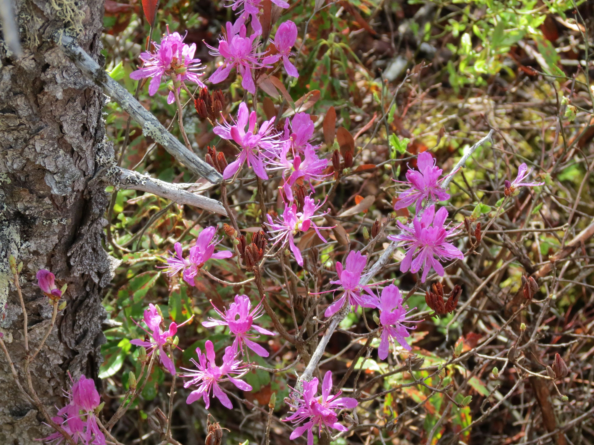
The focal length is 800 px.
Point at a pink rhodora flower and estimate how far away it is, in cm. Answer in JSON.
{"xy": [249, 142], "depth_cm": 42.0}
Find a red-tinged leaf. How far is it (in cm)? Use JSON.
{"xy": [330, 126], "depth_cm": 50.2}
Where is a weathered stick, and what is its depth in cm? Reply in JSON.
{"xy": [370, 276], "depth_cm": 44.4}
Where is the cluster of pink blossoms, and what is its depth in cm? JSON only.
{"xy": [170, 63], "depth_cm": 43.2}
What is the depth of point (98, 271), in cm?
47.3
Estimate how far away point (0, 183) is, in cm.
42.2
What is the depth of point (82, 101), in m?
0.422
